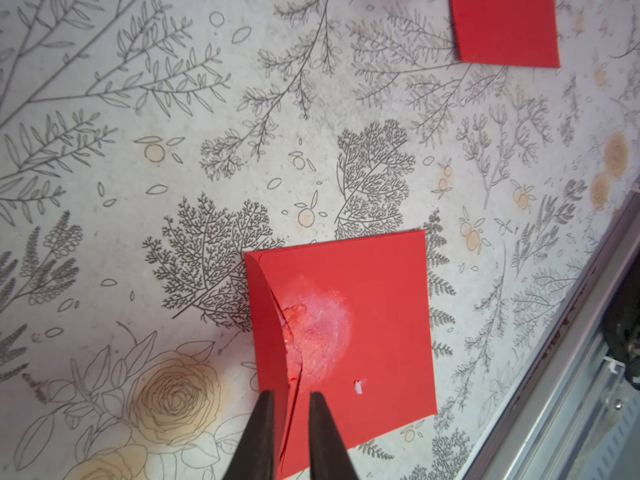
<question>Which is closer to the camera if you compare the surface at (157, 286) and the surface at (325, 77)?</question>
<answer>The surface at (157, 286).</answer>
<question>Is the surface at (492, 84) nearer the camera than the surface at (608, 236), or is it the reverse?</question>
<answer>The surface at (492, 84).</answer>
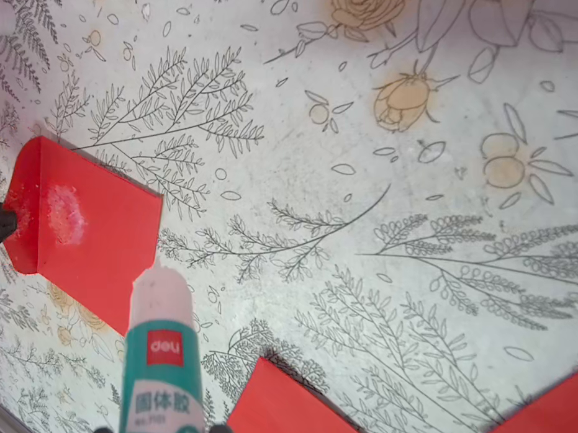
<question>Which is closer to the camera if you compare the surface at (138, 368) and the surface at (142, 67)?</question>
<answer>The surface at (138, 368).</answer>
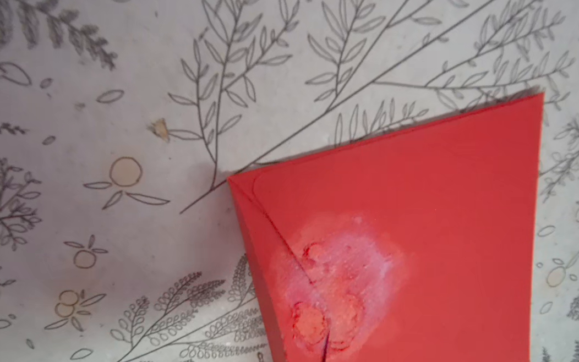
<question>Which is closer to the camera if you compare the surface at (63, 83) and the surface at (430, 199)?</question>
<answer>The surface at (63, 83).</answer>
